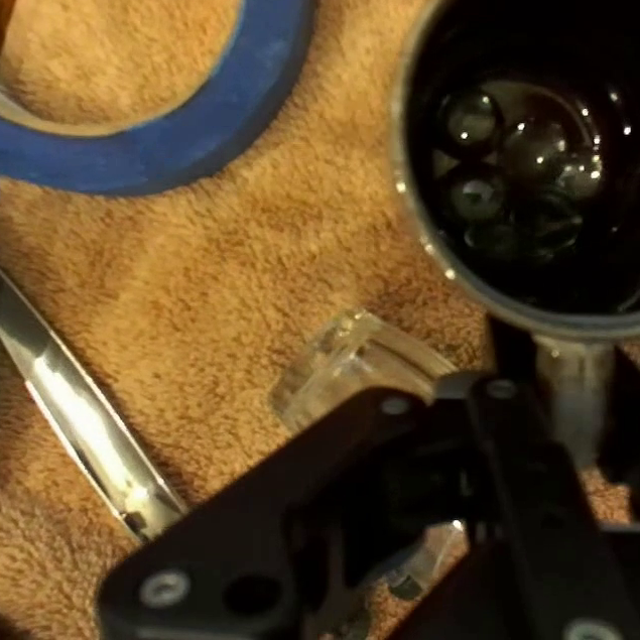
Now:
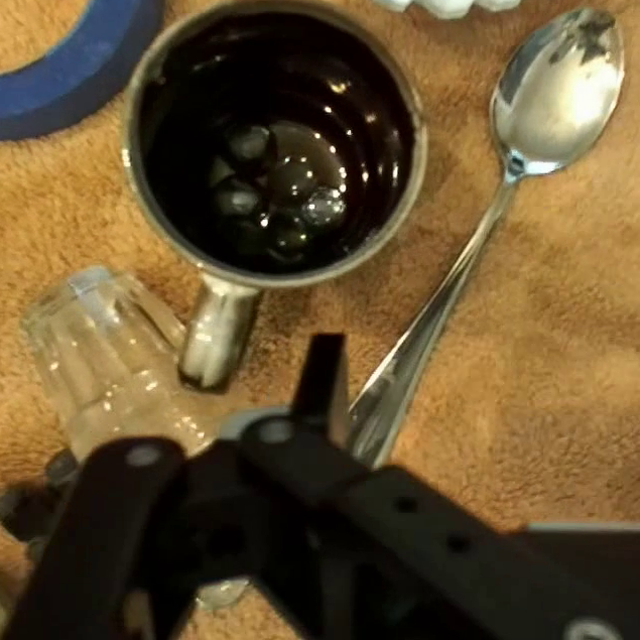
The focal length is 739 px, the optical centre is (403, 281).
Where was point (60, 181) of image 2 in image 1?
[255, 222]
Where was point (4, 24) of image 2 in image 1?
[135, 46]
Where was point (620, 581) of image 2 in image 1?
on the gripper
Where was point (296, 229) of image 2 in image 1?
[567, 216]
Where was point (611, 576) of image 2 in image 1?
on the gripper
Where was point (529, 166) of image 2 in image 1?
out of view
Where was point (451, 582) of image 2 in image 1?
on the gripper
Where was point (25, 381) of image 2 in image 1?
hidden
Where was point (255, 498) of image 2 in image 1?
on the gripper
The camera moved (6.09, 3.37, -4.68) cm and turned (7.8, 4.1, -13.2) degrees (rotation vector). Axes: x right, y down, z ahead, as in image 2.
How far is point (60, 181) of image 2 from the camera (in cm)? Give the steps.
Same point in image 1: (255, 222)
Lens distortion: small
Without the rotation = (255, 222) rotated by (-7.8, -4.1, 13.2) degrees = (206, 283)
Shift in x = 206 - 60 = 146 px
Pixels from centre = 206 - 403 = -197 px
Depth = (focal length * move right - pixels from centre * move ahead) / shift = (739 * 6.09 - (-197) * (-4.68)) / 146 = (4500.51 - 921.96) / 146 = 3578.55 / 146 = 24.5 cm
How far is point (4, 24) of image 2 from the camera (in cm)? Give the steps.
Same point in image 1: (135, 46)
Lens distortion: small
Without the rotation = (135, 46) rotated by (-7.8, -4.1, 13.2) degrees = (135, 88)
Shift in x = 135 - 4 = 131 px
Pixels from centre = 135 - 403 = -268 px
Depth = (focal length * move right - pixels from centre * move ahead) / shift = (739 * 6.09 - (-268) * (-4.68)) / 131 = (4500.51 - 1254.24) / 131 = 3246.27 / 131 = 24.8 cm
